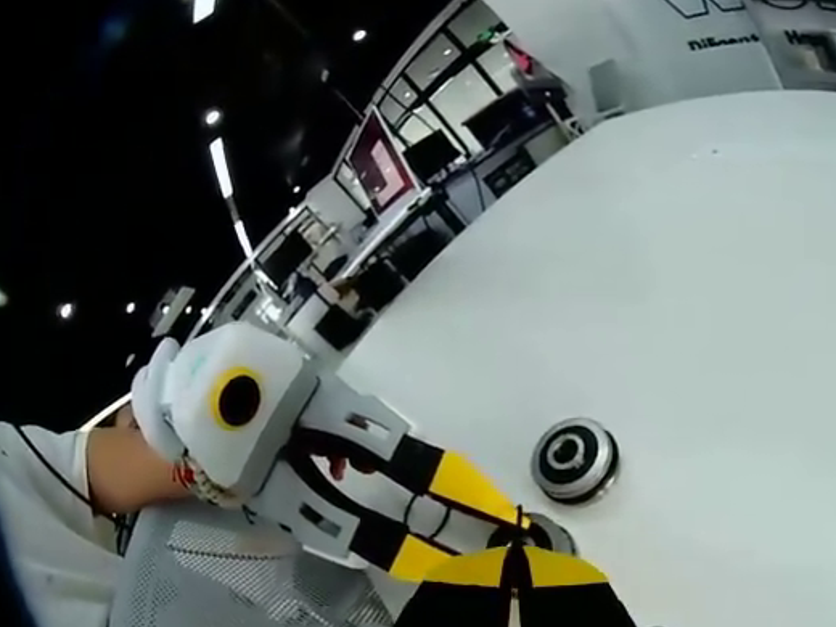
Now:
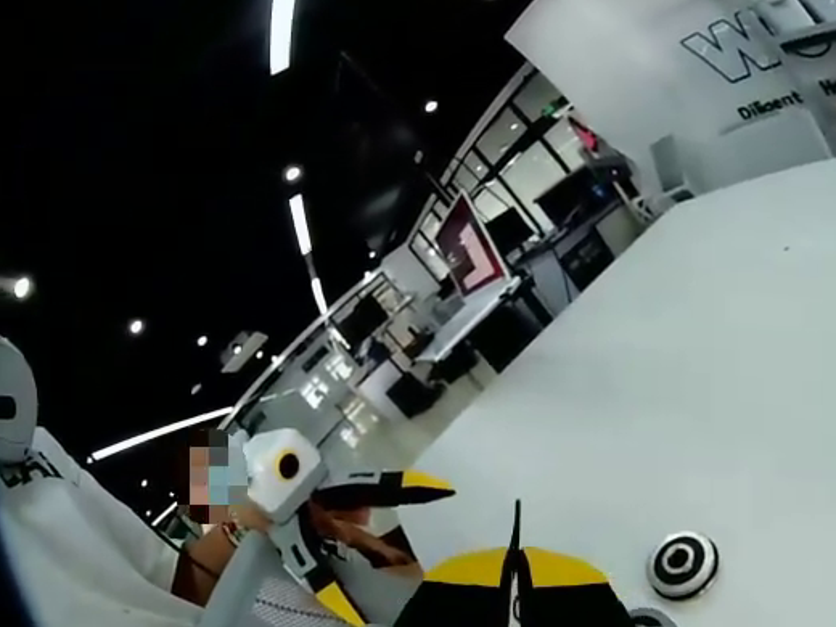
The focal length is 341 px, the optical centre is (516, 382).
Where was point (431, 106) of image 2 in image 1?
[360, 35]
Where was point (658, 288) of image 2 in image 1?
[572, 190]
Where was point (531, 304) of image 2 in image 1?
[445, 216]
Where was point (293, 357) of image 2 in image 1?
[222, 306]
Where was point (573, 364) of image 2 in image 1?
[477, 265]
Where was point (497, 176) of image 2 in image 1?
[426, 101]
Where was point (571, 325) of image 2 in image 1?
[485, 230]
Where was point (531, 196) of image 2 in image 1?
[459, 119]
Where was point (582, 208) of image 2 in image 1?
[511, 128]
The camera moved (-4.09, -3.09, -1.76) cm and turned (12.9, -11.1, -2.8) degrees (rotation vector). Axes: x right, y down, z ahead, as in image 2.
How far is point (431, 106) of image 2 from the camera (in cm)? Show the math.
Same point in image 1: (360, 35)
Lens distortion: too large to triangulate
Depth ≈ 258.7 cm
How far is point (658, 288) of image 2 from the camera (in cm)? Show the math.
Same point in image 1: (572, 190)
Lens distortion: too large to triangulate
Depth ≈ 51.6 cm
